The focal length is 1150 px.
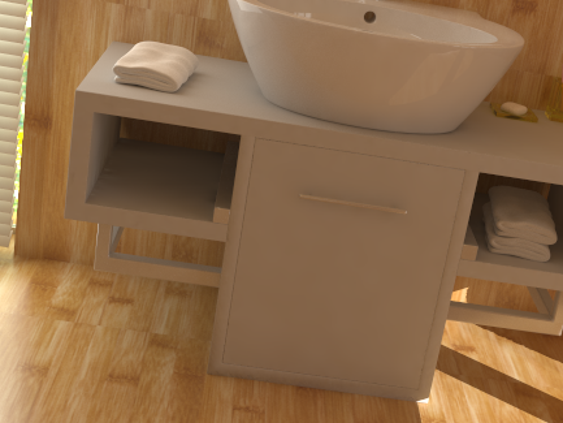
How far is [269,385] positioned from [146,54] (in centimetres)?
75

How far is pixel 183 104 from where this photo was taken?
229 cm

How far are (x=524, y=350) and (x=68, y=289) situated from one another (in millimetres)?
1120

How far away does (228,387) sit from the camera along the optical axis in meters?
2.42

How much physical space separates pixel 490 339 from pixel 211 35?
101cm

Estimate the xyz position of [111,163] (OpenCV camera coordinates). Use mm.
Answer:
(-379, -106, 2608)

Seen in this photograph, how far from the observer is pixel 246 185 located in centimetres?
232

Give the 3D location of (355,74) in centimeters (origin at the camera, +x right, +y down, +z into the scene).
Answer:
(14, -26, 224)

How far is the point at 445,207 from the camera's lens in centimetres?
233

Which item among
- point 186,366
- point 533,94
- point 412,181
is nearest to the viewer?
point 412,181

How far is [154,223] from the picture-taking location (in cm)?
235

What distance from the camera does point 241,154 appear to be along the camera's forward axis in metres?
2.30

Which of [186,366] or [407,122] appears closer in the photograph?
[407,122]

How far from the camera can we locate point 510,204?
8.22 ft

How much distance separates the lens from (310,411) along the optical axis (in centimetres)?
237

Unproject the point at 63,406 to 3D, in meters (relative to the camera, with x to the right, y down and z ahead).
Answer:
(-0.42, 0.38, 2.25)

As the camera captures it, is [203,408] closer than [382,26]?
Yes

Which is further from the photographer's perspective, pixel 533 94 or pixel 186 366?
pixel 533 94

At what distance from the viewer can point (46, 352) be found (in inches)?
96.5

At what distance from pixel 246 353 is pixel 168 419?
0.85 ft

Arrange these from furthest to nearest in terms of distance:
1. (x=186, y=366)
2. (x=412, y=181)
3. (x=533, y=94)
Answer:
(x=533, y=94) → (x=186, y=366) → (x=412, y=181)

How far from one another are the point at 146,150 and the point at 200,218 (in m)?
0.44

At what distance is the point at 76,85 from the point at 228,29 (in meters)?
0.38
